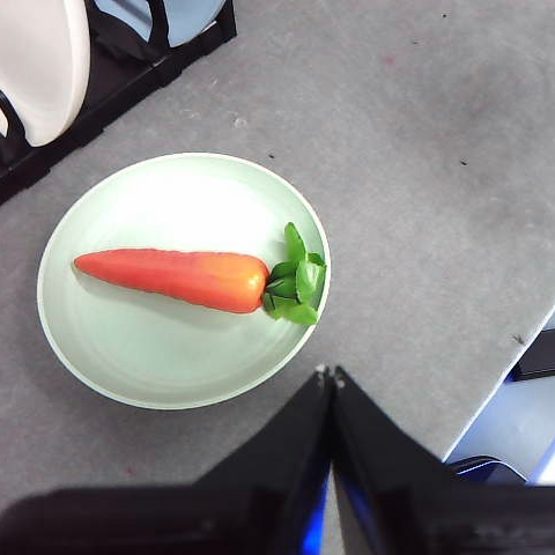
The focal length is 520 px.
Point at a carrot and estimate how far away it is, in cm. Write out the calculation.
Location: (214, 280)
Edges: (83, 255), (264, 287)
Size in pixels = √((264 - 83)² + (287 - 255)²) = 184 px
Real size ≈ 13.2 cm
Depth = focal length × real size / size in pixels = 520 × 13.2 / 184 = 37.3 cm
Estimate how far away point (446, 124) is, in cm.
47.7
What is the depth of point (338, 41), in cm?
51.8
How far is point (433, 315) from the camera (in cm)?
39.3
